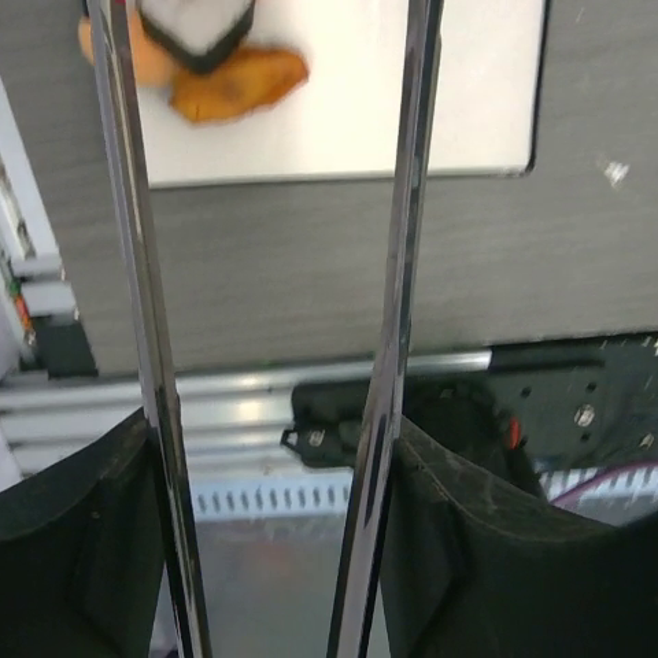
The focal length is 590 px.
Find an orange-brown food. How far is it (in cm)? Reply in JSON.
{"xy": [261, 74], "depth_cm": 28.0}
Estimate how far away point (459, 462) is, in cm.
9.7
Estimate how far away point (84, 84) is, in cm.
31.3
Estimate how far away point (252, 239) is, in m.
0.35
